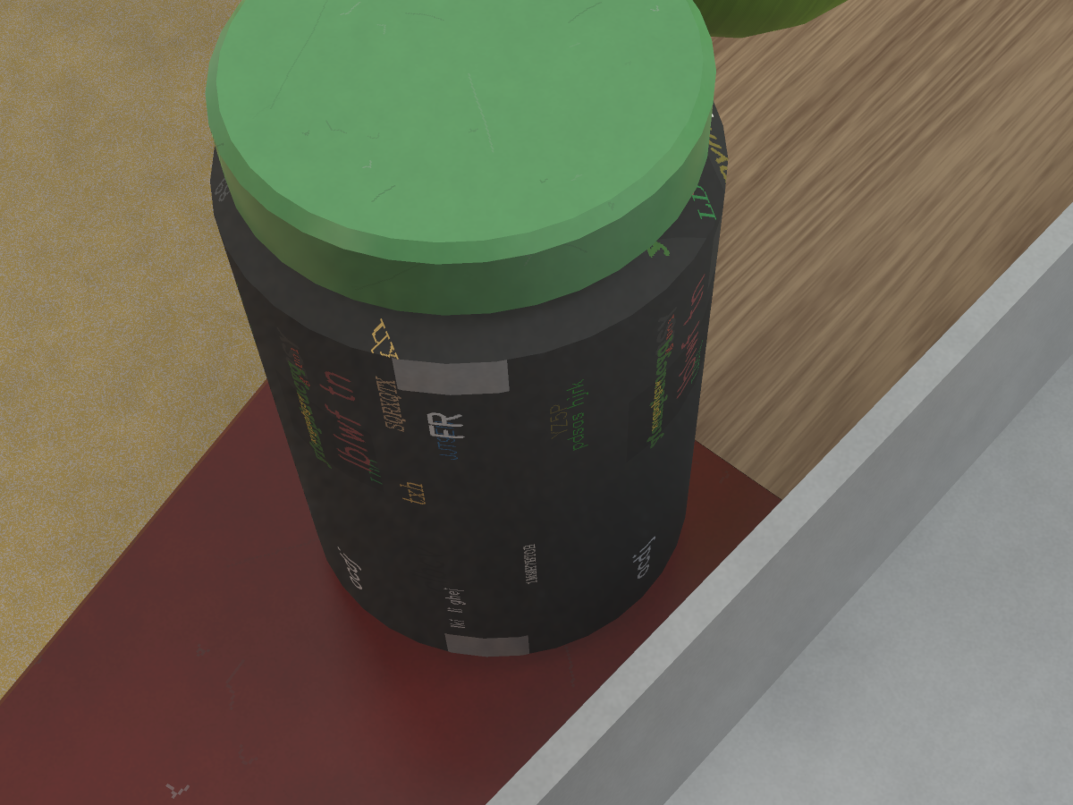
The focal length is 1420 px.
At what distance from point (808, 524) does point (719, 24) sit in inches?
3.57

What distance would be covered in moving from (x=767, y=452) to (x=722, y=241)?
0.201ft

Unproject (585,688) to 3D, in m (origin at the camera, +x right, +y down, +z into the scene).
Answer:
(0.010, 0.057, 0.285)

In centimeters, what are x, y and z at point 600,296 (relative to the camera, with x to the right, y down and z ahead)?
(0.9, -1.5, 20.1)

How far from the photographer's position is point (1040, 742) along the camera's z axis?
0.273 m

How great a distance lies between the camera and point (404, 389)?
0.206 meters

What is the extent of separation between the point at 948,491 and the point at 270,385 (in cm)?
14.9

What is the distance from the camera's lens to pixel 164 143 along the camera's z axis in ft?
4.237

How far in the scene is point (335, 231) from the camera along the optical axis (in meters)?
0.188

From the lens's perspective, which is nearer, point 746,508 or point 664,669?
point 664,669

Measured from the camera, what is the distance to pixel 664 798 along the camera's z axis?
0.265 metres

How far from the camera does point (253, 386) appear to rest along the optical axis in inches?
44.84

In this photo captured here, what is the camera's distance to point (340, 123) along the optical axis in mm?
198

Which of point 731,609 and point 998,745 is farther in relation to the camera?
point 998,745

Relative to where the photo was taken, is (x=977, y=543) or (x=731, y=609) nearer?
(x=731, y=609)

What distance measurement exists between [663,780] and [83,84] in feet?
4.029

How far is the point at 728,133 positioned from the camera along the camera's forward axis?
1.208ft
